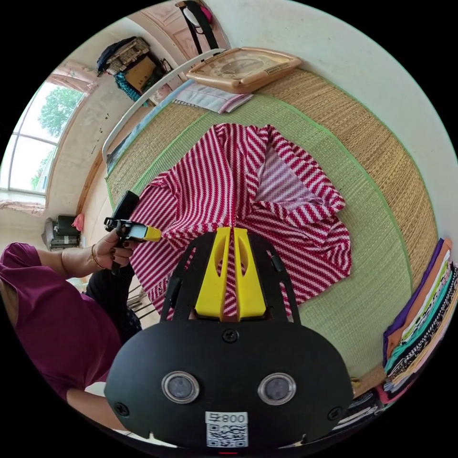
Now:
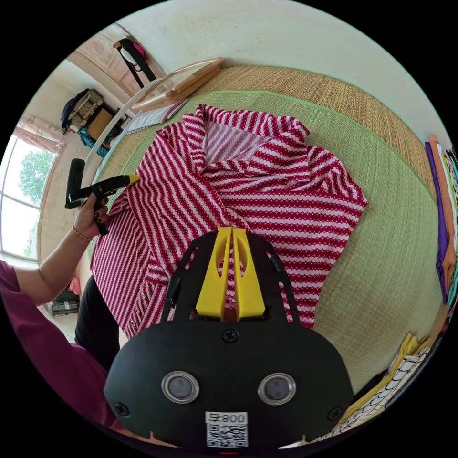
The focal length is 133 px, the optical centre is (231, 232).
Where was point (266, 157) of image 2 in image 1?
[303, 216]
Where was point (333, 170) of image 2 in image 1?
[341, 244]
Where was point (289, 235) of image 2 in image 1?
[292, 274]
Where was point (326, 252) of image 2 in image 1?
[308, 292]
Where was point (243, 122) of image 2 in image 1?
[300, 170]
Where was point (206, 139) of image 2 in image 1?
[263, 166]
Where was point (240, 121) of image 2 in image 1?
[298, 168]
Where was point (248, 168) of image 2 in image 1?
[287, 217]
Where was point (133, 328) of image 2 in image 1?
[157, 292]
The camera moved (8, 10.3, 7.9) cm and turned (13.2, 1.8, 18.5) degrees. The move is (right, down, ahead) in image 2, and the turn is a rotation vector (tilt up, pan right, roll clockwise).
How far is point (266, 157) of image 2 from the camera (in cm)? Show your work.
Match in image 1: (303, 216)
Lens distortion: too large to triangulate
Estimated depth ≈ 19.3 cm
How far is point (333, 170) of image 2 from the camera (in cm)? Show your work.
Match in image 1: (341, 244)
Lens distortion: too large to triangulate
Estimated depth ≈ 16.2 cm
